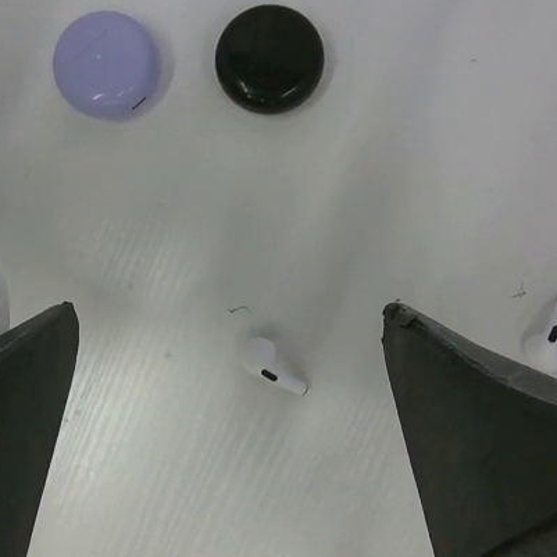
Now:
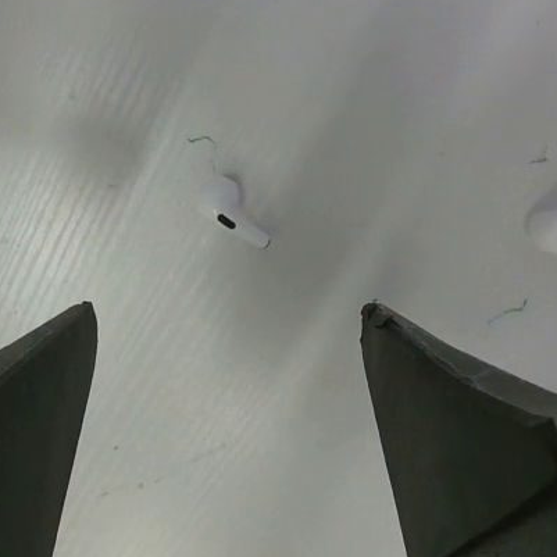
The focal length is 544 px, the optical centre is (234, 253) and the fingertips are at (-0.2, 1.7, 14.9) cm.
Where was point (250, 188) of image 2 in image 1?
[284, 346]
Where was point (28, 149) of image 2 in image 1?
[96, 330]
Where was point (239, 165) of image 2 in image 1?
[273, 328]
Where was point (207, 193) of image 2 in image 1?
[250, 353]
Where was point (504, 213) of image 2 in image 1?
[500, 340]
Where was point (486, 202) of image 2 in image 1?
[483, 333]
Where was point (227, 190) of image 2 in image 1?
[266, 349]
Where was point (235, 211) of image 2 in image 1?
[275, 366]
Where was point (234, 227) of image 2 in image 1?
[276, 379]
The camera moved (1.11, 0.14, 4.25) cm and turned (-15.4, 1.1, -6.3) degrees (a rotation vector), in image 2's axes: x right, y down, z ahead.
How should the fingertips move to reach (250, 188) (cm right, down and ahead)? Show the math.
Match in image 1: (284, 346)
Lens distortion: small
Corrected for the turn = (284, 346) rotated by (15.4, -1.1, 6.3) degrees = (271, 203)
Shift in x = 271 − 250 = 21 px
Pixels from centre = 271 − 234 = 37 px
Depth = (focal length × move right − pixels from centre × move ahead) / shift = (544 × 1.11 − 37 × 4.25) / 21 = (603.84 − 157.25) / 21 = 446.59 / 21 = 21.3 cm
Right of the camera = (x − centre x) × depth / focal length = (250 − 234) × 21.3 / 544 = 0.6 cm
Down from the camera = (y − centre y) × depth / focal length = (188 − 253) × 21.3 / 544 = -2.5 cm
From the fingertips = (right, down, depth) − fingertips = (0.6, -2.5, 21.3) − (-0.2, 1.7, 14.9) = (0.8, -4.2, 6.4) cm
Would the fingertips close on that exact spot? no
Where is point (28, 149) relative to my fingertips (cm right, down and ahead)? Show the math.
Match in image 1: (96, 330)
Lens distortion: small
Corrected for the turn = (96, 330) rotated by (15.4, -1.1, 6.3) degrees = (85, 167)
Shift in x = 85 − 28 = 57 px
Pixels from centre = 85 − 234 = -149 px
Depth = (focal length × move right − pixels from centre × move ahead) / shift = (544 × 1.11 − (-149) × 4.25) / 57 = (603.84 − (-633.25)) / 57 = 1237.09 / 57 = 21.7 cm
Right of the camera = (x − centre x) × depth / focal length = (28 − 234) × 21.7 / 544 = -8.2 cm
Down from the camera = (y − centre y) × depth / focal length = (149 − 253) × 21.7 / 544 = -4.1 cm
From the fingertips = (right, down, depth) − fingertips = (-8.2, -4.1, 21.7) − (-0.2, 1.7, 14.9) = (-8.0, -5.8, 6.8) cm
Would the fingertips close on that exact spot? no
